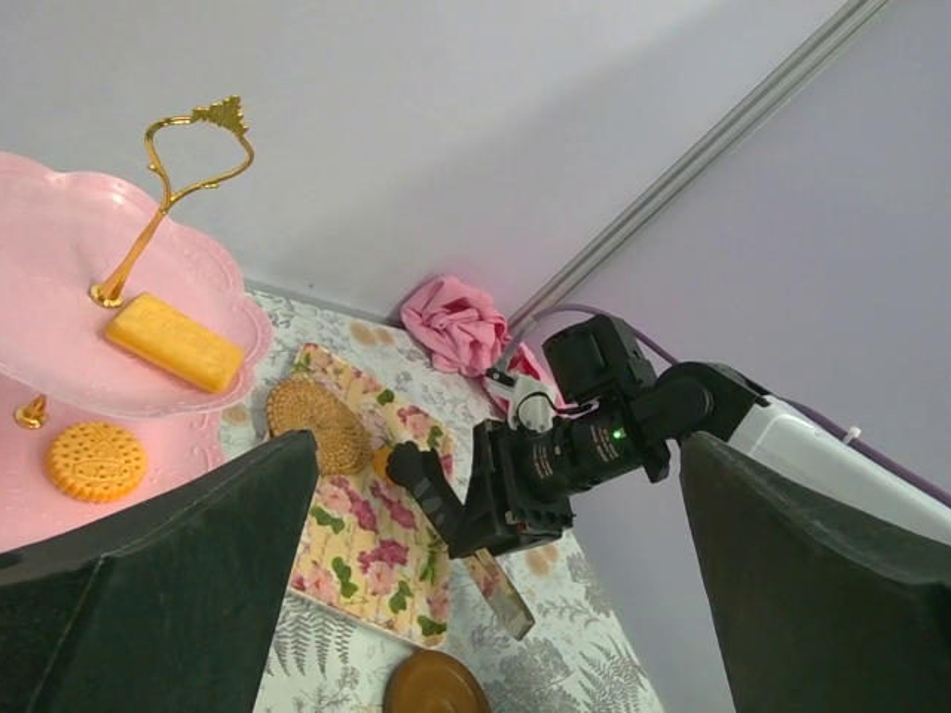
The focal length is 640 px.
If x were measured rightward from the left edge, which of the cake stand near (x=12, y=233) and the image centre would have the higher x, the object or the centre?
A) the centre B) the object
A
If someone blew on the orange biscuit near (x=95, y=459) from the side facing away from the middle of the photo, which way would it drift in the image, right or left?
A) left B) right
B
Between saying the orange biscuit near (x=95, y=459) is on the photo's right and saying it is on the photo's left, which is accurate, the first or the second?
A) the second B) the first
A
